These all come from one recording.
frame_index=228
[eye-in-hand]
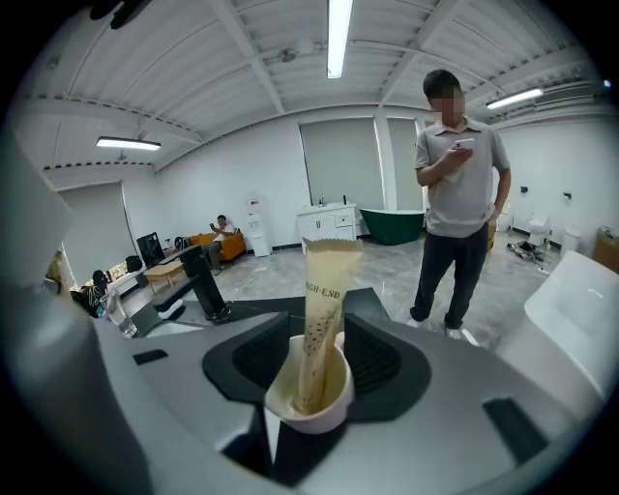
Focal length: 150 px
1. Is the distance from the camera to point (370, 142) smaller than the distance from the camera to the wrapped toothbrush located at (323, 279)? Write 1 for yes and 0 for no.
0
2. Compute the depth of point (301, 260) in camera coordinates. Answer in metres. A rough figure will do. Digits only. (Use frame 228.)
2.4
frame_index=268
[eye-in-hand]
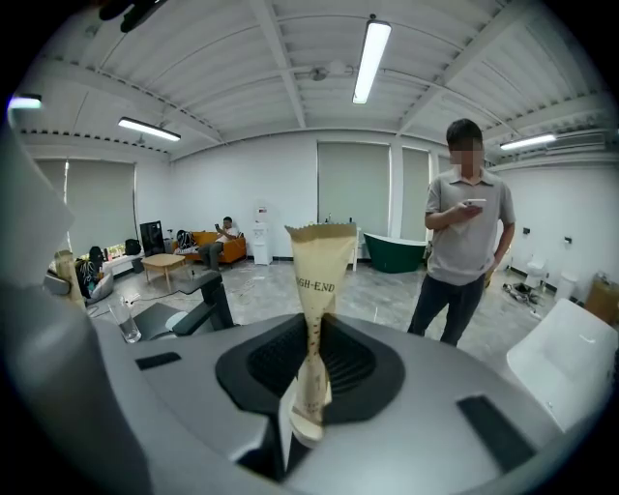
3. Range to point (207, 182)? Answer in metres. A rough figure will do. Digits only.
2.9
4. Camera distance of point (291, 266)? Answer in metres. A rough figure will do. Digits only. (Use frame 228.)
2.3
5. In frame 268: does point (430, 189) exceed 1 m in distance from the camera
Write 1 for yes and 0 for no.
0
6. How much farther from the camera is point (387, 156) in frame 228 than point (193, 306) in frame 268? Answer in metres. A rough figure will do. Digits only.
1.0
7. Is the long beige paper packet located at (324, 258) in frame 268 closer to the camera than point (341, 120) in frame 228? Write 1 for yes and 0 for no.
1
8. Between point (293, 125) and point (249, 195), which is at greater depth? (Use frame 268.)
point (249, 195)
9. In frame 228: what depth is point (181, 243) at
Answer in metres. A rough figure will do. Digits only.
2.6
